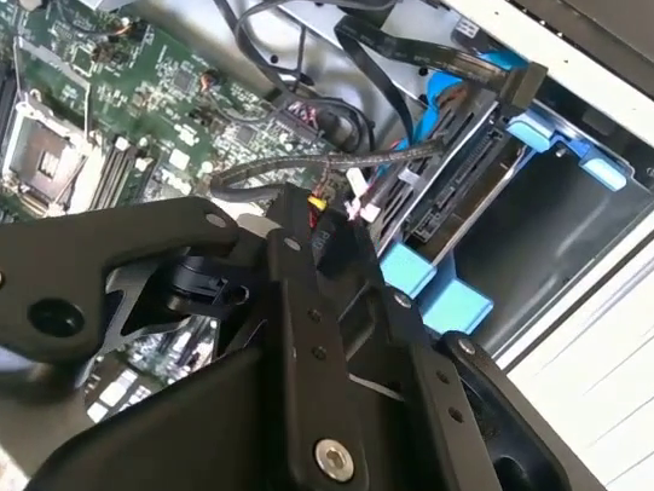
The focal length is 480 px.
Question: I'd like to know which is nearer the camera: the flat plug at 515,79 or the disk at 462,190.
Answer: the flat plug

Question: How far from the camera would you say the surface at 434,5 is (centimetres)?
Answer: 22.2 centimetres

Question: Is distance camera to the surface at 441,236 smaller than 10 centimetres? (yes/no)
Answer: no

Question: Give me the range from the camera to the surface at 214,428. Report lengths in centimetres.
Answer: 6.9 centimetres

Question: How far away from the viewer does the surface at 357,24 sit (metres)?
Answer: 0.195 metres

